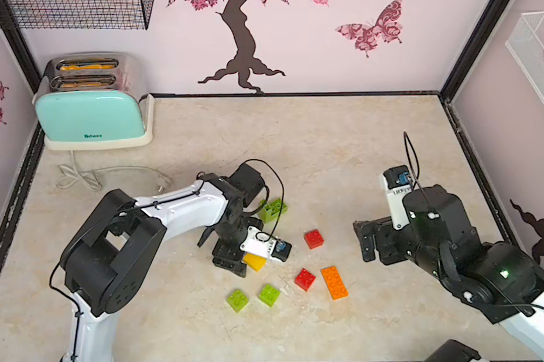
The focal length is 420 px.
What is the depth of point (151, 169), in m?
1.069
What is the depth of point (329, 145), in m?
1.129
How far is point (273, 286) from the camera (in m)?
0.883
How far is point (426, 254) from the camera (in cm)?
57.7
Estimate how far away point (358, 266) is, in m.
0.912
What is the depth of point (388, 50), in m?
1.164
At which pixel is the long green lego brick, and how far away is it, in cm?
(270, 213), 95.6 cm
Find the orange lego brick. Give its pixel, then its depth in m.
(336, 288), 0.874 m
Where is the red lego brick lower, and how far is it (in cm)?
(305, 279), 87.2 cm
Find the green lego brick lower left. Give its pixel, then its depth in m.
(238, 300), 0.853 m
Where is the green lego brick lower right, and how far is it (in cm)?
(268, 295), 85.6 cm
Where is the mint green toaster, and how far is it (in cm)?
(81, 95), 100.6 cm
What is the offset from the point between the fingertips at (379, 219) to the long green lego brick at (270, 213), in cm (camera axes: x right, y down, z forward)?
-17.2, 2.5, 19.8
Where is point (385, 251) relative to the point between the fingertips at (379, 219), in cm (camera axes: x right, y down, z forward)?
-2.7, 2.9, -10.0
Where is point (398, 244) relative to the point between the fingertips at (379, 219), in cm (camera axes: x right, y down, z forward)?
-1.2, 1.5, -11.3
